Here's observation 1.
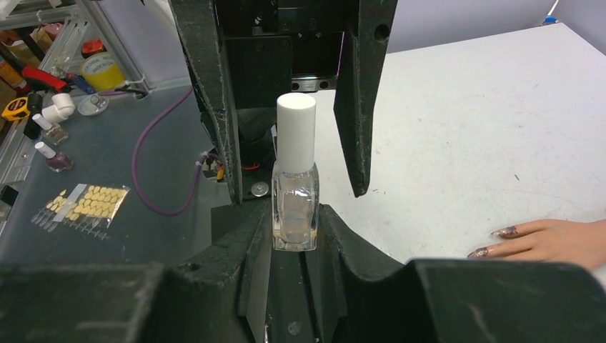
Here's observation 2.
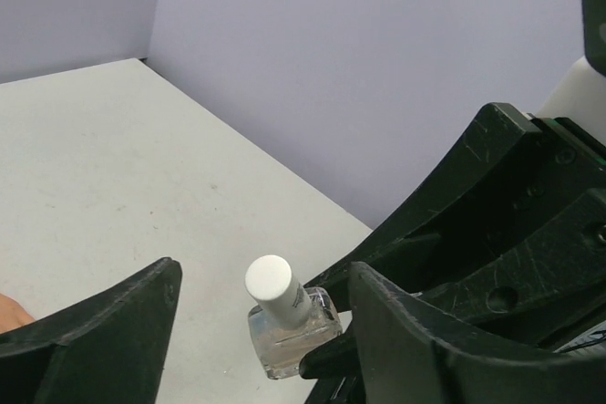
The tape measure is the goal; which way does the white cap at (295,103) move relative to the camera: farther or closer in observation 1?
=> Farther.
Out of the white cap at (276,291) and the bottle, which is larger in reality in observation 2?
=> The bottle.
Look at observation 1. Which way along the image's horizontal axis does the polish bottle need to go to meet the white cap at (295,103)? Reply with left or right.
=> Right.
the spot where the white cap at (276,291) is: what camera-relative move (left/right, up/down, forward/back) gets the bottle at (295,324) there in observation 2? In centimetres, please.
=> Left 0.7 centimeters, up 1.5 centimeters and back 1.9 centimeters.
